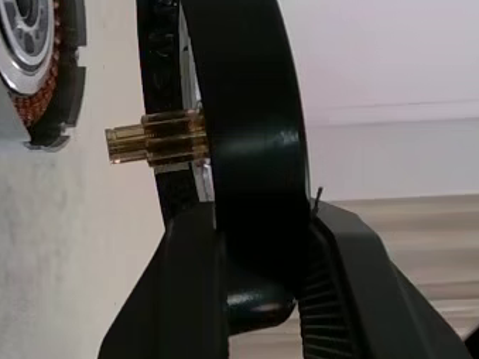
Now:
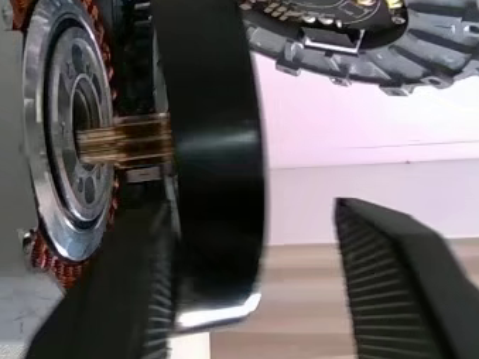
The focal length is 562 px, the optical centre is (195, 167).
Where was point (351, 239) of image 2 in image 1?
on the gripper
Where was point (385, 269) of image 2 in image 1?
on the gripper
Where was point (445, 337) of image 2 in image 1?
on the gripper
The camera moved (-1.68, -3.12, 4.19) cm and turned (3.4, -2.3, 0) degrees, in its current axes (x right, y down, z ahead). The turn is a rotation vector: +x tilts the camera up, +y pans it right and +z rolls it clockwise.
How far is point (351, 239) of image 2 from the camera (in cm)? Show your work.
In image 1: it moves with the camera, so can't triangulate
Depth ≈ 9.4 cm
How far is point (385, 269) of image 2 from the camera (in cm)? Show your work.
In image 1: it moves with the camera, so can't triangulate
Depth ≈ 7.8 cm
